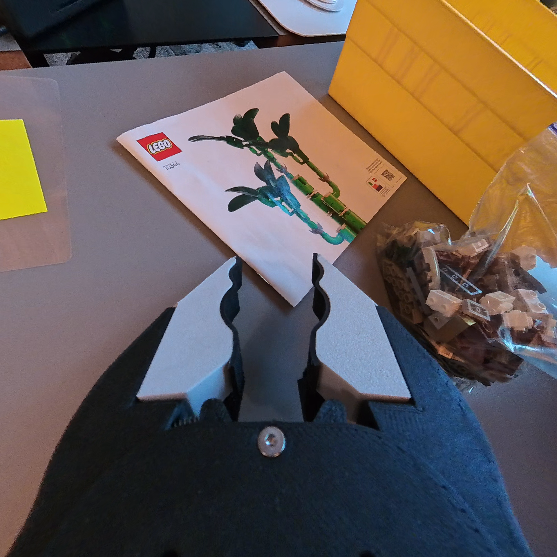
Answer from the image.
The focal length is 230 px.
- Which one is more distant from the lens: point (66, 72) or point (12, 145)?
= point (66, 72)
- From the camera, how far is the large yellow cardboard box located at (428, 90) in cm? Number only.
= 20.1
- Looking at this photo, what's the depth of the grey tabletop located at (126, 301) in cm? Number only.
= 13.6
